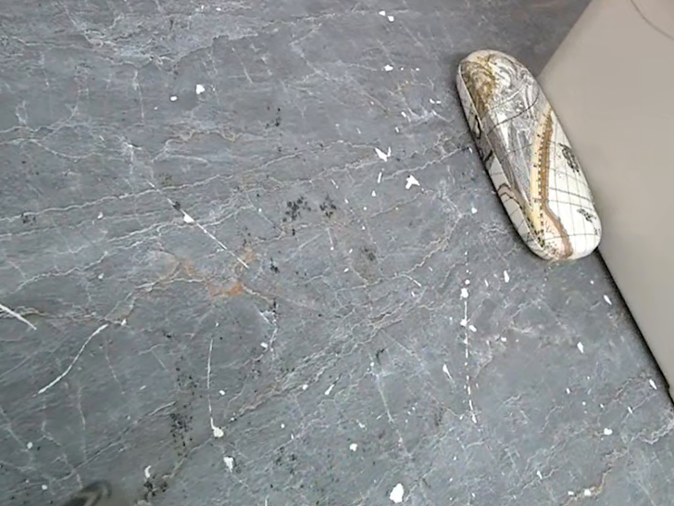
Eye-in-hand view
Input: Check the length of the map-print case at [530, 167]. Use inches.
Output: 6.1 inches.
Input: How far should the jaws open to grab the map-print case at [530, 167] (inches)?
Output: 2.4 inches.
